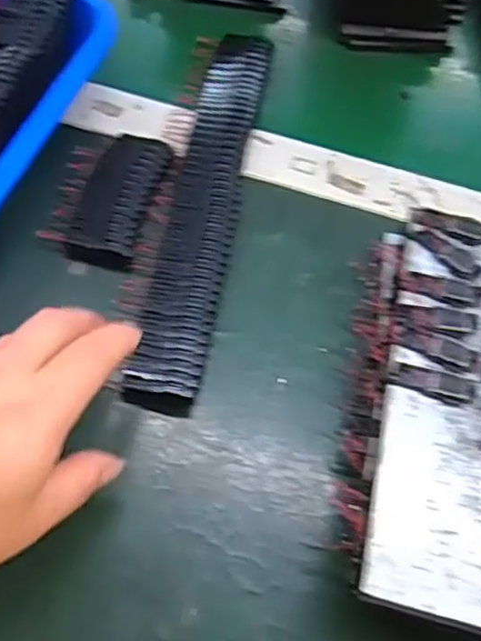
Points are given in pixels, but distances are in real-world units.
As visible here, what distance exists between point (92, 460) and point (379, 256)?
201mm

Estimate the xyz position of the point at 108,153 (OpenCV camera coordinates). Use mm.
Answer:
(-82, -104, 426)

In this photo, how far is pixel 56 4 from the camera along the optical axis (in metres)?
0.424

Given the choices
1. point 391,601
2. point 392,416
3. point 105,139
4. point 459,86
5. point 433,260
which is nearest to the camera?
point 391,601

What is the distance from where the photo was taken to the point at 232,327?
394 millimetres

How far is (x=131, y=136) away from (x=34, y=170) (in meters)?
0.065

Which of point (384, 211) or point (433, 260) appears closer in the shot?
point (433, 260)

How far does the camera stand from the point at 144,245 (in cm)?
39.9

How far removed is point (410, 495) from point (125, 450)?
139 millimetres

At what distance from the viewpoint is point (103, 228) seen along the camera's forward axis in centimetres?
39.7

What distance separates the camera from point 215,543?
1.091 feet

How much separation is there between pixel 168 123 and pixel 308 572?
0.284m

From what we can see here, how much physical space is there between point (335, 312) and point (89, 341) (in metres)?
0.160

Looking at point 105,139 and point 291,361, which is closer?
point 291,361

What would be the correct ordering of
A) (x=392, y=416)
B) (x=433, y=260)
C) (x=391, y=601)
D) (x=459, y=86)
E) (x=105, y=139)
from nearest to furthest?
(x=391, y=601) < (x=392, y=416) < (x=433, y=260) < (x=105, y=139) < (x=459, y=86)

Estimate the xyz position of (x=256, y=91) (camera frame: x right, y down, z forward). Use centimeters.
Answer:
(1.1, -15.4, 46.4)

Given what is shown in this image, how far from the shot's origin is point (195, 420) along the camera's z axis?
36.2 cm

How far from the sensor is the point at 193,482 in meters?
0.345

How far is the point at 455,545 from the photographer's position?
0.979 feet

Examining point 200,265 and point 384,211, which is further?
point 384,211

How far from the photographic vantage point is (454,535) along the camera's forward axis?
0.984ft

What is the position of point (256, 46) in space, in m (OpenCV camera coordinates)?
(0.011, -0.194, 0.490)

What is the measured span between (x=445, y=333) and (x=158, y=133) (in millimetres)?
225
